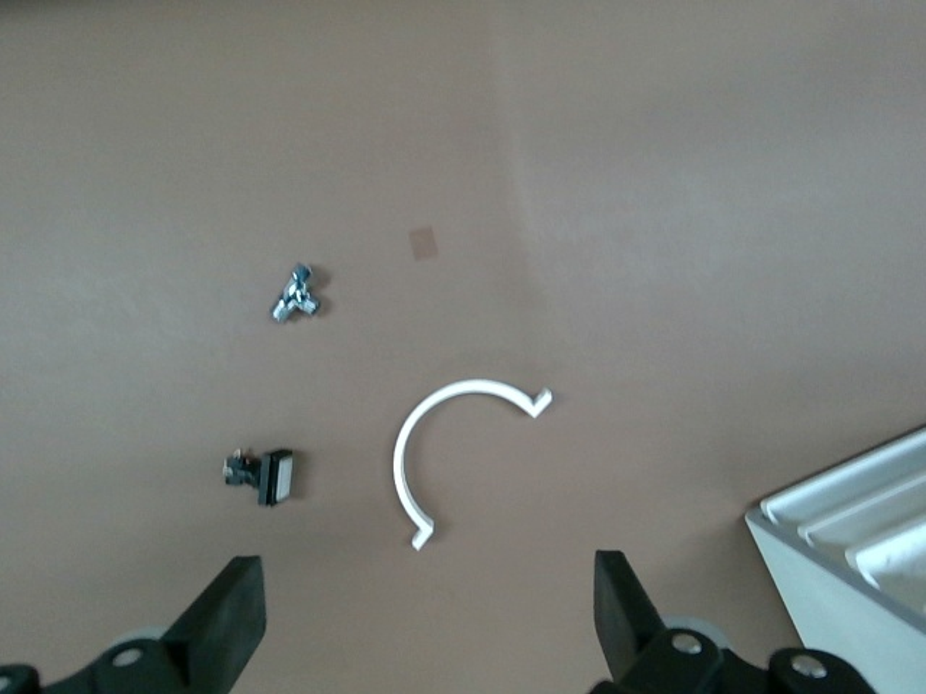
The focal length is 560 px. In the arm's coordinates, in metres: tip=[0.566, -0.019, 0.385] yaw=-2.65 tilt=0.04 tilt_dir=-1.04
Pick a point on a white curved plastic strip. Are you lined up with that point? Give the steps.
White curved plastic strip: at (478, 386)
Where the gripper would land: (458, 396)
Offset right in the image: about 0.019 m
Offset up in the image: about 0.010 m
Image right, in the arm's axes = (cos(yaw), sin(yaw)) = (cos(-2.65), sin(-2.65)) = (-0.882, -0.472)
Image up, in the arm's axes = (-sin(yaw), cos(yaw)) = (0.472, -0.882)
Move = offset right * image right + offset up * image up = 0.019 * (-0.882, -0.472) + 0.010 * (0.472, -0.882) = (-0.012, -0.018) m
Goal = tip + move = (0.566, -0.019) + (-0.012, -0.018) = (0.554, -0.037) m
Distance to move = sqrt((-0.012)^2 + (-0.018)^2) = 0.022 m
Lined up (within 0.02 m)? 0.022 >= 0.02, so no
